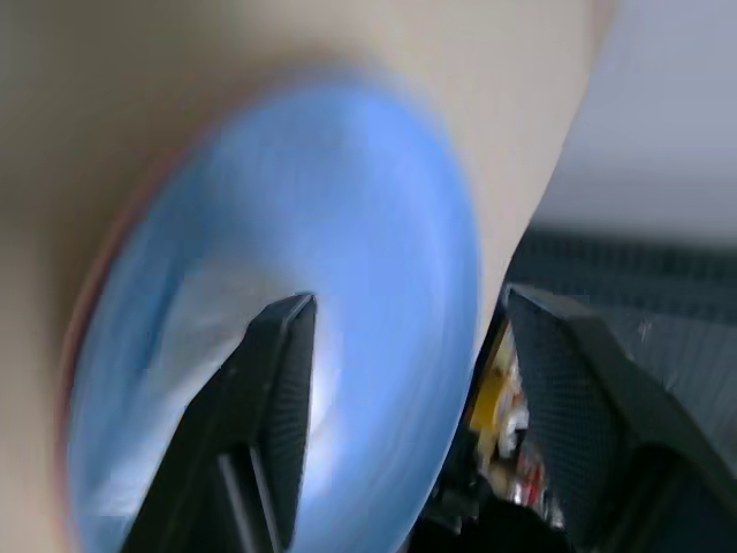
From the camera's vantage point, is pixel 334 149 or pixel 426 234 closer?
pixel 334 149

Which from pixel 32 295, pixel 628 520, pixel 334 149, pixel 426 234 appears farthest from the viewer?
pixel 426 234

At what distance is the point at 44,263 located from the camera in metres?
0.100

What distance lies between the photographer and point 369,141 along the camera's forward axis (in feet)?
0.598

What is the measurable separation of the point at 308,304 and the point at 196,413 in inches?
1.53

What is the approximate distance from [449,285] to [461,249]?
21 mm

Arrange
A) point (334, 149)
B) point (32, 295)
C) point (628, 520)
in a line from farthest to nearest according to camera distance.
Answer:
point (334, 149) → point (32, 295) → point (628, 520)

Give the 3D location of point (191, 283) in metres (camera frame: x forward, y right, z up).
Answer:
(0.119, -0.045, -0.002)

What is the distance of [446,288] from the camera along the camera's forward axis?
0.839ft

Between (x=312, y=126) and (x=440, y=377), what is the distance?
0.541ft

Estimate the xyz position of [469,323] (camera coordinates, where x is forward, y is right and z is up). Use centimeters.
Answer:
(27.1, 6.4, -2.9)

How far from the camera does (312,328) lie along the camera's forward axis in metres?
0.100

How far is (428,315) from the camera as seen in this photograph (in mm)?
250

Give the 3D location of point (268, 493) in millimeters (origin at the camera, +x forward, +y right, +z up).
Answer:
(67, -14, -33)

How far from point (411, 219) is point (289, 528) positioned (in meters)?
0.163

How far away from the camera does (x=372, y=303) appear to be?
0.687 ft

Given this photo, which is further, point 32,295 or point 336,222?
point 336,222

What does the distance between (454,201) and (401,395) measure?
0.107 m

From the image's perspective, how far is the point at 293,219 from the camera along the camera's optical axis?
159 mm

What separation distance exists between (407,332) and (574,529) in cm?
16.4

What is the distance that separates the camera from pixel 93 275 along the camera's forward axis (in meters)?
0.103

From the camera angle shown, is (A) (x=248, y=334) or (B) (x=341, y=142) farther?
(B) (x=341, y=142)

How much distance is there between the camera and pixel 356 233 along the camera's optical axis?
191 millimetres
